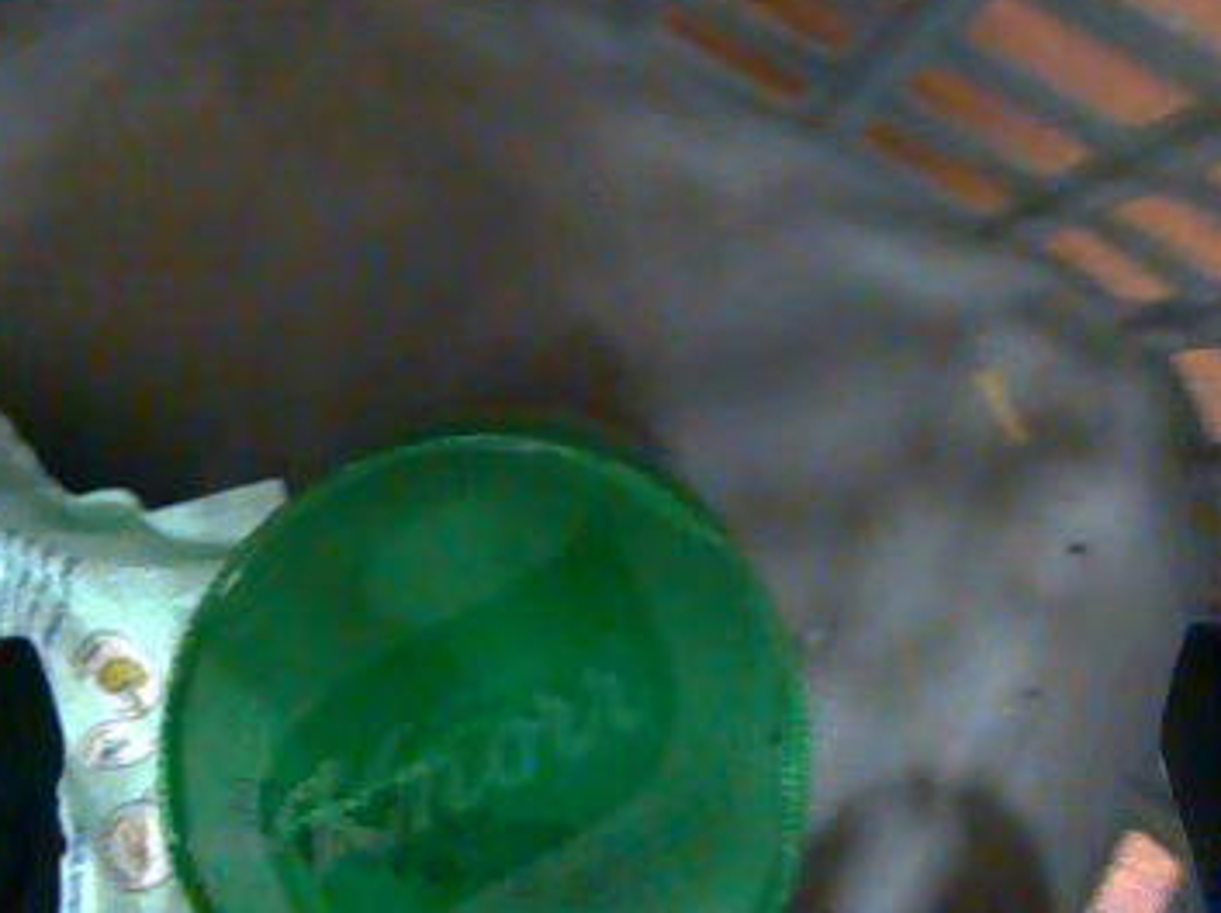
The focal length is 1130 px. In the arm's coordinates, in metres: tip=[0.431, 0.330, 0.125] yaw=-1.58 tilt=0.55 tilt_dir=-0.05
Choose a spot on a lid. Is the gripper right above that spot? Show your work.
Lid: pixel (489, 721)
Spot straight below the gripper: (602, 645)
Offset right in the picture ≈ -0.012 m
Offset up in the picture ≈ -0.007 m
Picture right, in the arm's axes = (cos(yaw), sin(yaw)) = (cos(-1.58), sin(-1.58)) = (-0.009, -1.000)
Picture up, in the arm's axes = (-sin(yaw), cos(yaw)) = (1.000, -0.009)
Move = offset right × picture right + offset up × picture up = -0.012 × (-0.009, -1.000) + (-0.007) × (1.000, -0.009) = (-0.007, 0.012) m
Target = tip + move = (0.431, 0.330) + (-0.007, 0.012) = (0.424, 0.342) m
Length of the move = √((-0.007)² + 0.012²) = 0.014 m
Lined up (within 0.02 m)? 0.014 < 0.02, so yes
